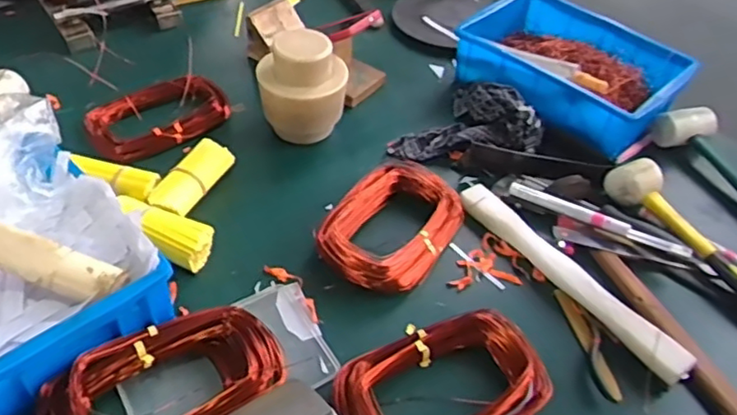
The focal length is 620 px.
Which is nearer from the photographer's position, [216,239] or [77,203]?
[77,203]

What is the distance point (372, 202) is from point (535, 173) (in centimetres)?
22.1

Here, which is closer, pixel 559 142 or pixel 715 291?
pixel 715 291

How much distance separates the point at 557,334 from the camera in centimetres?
64.9

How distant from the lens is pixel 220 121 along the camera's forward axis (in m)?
0.850

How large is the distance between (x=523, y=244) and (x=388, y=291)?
169 millimetres

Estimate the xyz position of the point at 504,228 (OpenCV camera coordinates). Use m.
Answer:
(0.158, 0.024, 0.723)

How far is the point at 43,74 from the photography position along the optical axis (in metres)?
0.831

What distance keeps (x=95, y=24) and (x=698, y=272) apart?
0.889m

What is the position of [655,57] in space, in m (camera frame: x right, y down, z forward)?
(0.431, -0.226, 0.934)

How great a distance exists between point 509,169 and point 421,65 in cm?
28.9

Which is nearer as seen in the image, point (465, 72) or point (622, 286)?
point (622, 286)

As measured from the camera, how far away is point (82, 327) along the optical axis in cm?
53.0

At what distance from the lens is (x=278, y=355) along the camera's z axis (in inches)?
22.81

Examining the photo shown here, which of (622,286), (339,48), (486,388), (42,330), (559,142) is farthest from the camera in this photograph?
(339,48)

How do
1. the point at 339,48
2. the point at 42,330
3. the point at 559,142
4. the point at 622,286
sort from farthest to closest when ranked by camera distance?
the point at 339,48, the point at 559,142, the point at 622,286, the point at 42,330

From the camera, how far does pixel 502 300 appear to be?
672 millimetres

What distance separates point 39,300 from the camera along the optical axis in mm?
553

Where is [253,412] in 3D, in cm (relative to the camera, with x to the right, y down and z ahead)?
(-6.8, 12.1, 36.6)

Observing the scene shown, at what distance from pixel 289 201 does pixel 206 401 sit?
26.8cm

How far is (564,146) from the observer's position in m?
0.824

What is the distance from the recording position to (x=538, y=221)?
759 mm

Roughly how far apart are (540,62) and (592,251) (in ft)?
0.977
